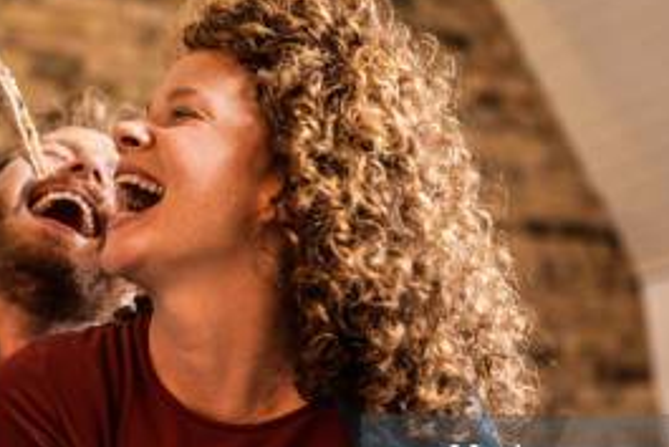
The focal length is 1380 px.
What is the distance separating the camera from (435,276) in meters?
1.28

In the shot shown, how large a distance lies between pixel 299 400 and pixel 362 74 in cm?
33

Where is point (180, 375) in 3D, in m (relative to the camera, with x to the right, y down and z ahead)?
(-0.14, 0.13, 1.21)

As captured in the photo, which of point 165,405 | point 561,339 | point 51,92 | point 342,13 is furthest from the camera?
point 561,339

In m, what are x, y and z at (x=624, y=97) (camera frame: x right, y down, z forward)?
(1.07, -0.46, 5.25)

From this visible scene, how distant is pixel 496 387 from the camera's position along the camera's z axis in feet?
4.40

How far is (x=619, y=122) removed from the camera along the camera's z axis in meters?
5.34

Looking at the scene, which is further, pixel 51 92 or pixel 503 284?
pixel 51 92

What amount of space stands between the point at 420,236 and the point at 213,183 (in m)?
0.20

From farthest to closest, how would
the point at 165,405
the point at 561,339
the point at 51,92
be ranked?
the point at 561,339 > the point at 51,92 > the point at 165,405

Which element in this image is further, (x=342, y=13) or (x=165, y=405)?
(x=342, y=13)

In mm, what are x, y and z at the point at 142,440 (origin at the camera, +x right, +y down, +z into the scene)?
(-165, 187, 1170)

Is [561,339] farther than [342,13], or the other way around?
[561,339]

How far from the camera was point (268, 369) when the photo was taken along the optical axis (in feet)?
4.02

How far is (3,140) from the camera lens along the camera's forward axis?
427 centimetres

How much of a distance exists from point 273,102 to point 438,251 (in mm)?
208

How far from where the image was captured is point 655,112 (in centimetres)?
519

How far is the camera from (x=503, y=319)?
1.35m

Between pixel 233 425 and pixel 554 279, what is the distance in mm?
4256

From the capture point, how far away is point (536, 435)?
1.47 m

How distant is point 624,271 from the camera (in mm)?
5548

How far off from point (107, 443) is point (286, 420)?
16cm

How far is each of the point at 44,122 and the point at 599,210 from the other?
3831 mm
